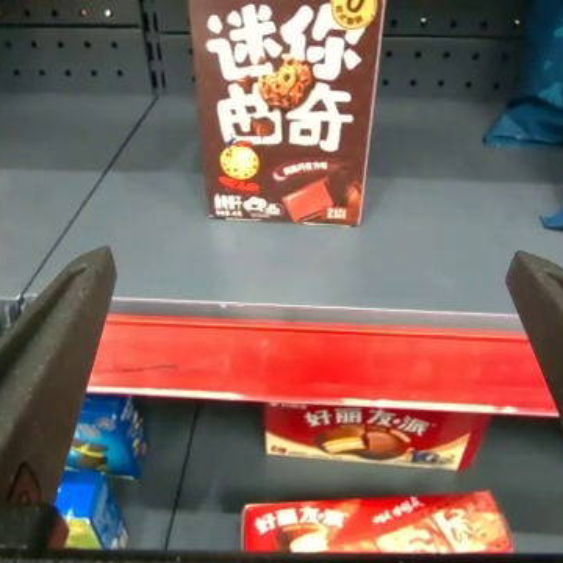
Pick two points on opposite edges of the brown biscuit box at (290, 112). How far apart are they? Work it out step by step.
Physical size: about 9.1 cm
Opposite edges: (199, 112), (371, 112)
Apparent size = 371 - 199 = 172 px
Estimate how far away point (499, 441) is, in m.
0.689
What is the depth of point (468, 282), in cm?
27.2
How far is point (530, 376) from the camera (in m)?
0.244
